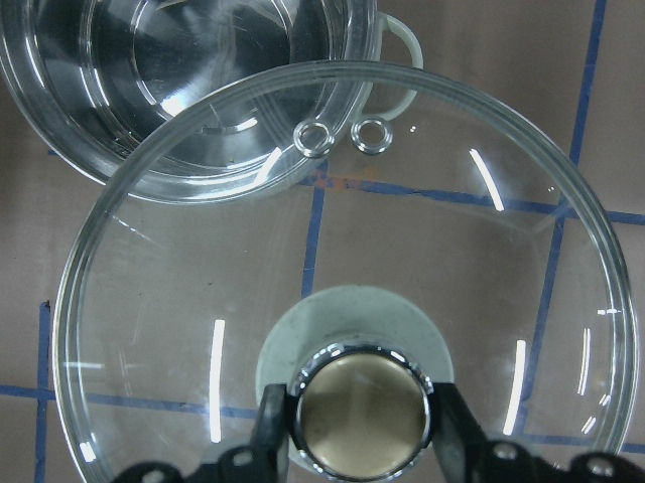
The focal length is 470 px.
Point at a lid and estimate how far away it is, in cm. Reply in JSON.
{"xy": [433, 240], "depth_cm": 44.5}
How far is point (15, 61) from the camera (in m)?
0.29
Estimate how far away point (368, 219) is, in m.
0.44
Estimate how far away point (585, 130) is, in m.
0.44
